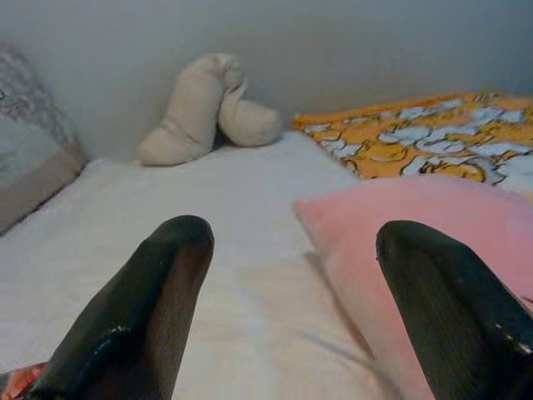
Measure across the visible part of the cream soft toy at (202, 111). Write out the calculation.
Real span ≈ 27.7 cm
Opposite edges: (192, 62), (211, 150)
Apparent span = √((211 - 192)² + (150 - 62)²) = 90 px
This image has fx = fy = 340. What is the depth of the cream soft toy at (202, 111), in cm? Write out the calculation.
Depth = focal length · real span / apparent span = 340 · 27.7 / 90 = 104.6 cm
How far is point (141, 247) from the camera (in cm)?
8.1
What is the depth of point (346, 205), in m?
0.366
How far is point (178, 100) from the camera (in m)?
1.051
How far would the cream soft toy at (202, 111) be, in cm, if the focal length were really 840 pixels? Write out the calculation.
Depth = focal length · real span / apparent span = 840 · 27.7 / 90 = 258.5 cm
